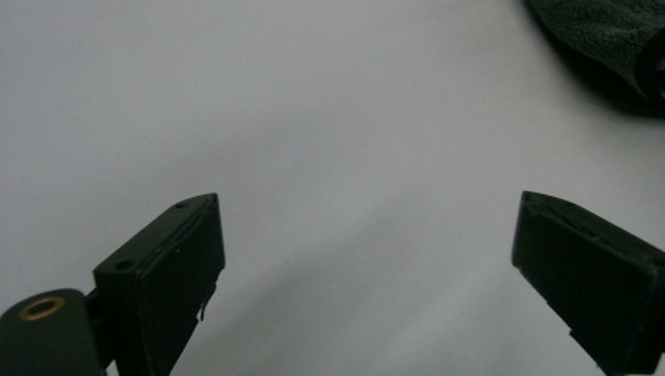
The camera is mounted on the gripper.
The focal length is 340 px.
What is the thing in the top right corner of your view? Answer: It looks like a dark, fuzzy cloth, only partly in view.
Quick one: the point at (243, 171) nearer the lens than the cloth at (604, 30)? Reply YES or NO. Answer: YES.
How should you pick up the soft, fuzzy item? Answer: Pinch a fold and lift gently.
The point at (499, 196) vs the point at (283, 318), which is nearer the lens? Answer: The point at (283, 318).
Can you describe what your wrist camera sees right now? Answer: I see a plain, pale grey surface with soft shadows across it, and the dark jaws of my gripper at the lower left and lower right, held open. A dark, fuzzy piece of fabric pokes into view at one corner, and there is nothing between the jaws.
